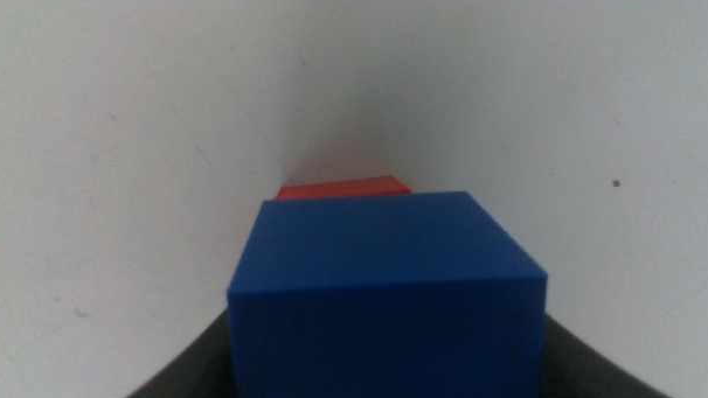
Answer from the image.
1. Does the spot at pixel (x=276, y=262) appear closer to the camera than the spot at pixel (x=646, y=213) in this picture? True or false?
True
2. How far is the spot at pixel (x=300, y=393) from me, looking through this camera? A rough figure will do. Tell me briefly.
In this image, the depth of the spot at pixel (x=300, y=393) is roughly 9 cm.
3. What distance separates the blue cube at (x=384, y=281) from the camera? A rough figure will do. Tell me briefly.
The z-distance from the camera to the blue cube at (x=384, y=281) is 9 cm.
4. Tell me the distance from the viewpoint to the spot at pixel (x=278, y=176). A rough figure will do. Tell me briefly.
In this image, the depth of the spot at pixel (x=278, y=176) is roughly 23 cm.
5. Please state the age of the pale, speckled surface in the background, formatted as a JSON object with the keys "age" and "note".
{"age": null, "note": "The age of the surface cannot be determined from the photo."}
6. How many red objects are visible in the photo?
One, partly hidden.
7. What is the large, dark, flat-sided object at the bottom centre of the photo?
It is a blue block.
